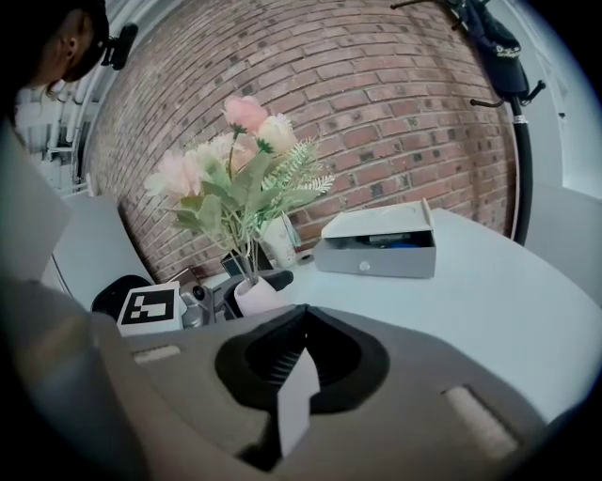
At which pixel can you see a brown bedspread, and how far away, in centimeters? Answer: I can't answer that: there isn't a brown bedspread in the photo.
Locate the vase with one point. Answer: (254, 297)
